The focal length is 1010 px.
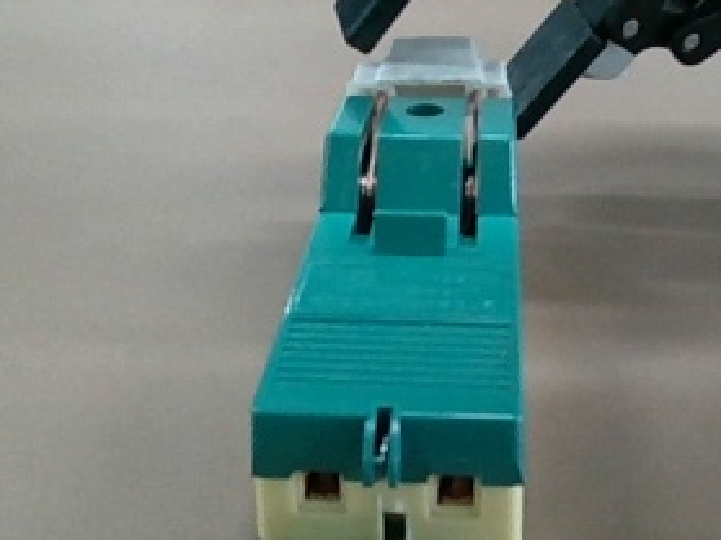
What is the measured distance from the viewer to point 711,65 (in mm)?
414

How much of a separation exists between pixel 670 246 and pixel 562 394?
0.08m

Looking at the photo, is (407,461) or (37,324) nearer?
(407,461)

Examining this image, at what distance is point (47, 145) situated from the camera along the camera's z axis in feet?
1.15

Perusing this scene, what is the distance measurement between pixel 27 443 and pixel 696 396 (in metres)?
0.14

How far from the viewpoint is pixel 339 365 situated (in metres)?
0.17

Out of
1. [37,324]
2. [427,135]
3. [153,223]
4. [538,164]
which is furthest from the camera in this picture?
[538,164]

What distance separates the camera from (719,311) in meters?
0.23

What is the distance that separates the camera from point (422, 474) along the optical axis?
15.8cm

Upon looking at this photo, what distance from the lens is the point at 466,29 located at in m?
0.47

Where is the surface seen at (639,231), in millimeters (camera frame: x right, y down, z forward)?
(78, -11, 273)

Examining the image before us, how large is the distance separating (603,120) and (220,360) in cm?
19.1

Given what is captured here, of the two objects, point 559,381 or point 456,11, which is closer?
point 559,381

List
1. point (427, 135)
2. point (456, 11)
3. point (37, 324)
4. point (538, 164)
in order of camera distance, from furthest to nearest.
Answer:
1. point (456, 11)
2. point (538, 164)
3. point (37, 324)
4. point (427, 135)

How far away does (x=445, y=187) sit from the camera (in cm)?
20.8

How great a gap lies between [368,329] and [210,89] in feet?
0.81

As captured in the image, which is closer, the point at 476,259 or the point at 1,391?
the point at 476,259

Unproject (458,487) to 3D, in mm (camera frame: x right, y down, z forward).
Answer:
(16, 35, 164)

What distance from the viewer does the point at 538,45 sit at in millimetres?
285

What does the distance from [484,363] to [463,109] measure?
0.08 meters

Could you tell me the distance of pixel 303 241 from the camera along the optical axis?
0.908 feet

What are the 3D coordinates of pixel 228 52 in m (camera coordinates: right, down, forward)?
(-0.058, -0.096, 0.447)
